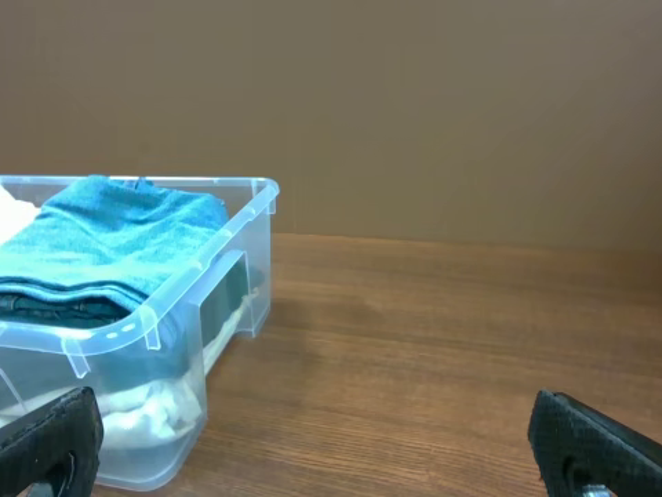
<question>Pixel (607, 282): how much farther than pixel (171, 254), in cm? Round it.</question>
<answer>14 cm</answer>
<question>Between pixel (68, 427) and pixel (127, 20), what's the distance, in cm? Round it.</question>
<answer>64 cm</answer>
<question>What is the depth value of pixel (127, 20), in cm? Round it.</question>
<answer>58 cm</answer>
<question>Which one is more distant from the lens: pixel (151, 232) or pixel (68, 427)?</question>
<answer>Pixel (151, 232)</answer>
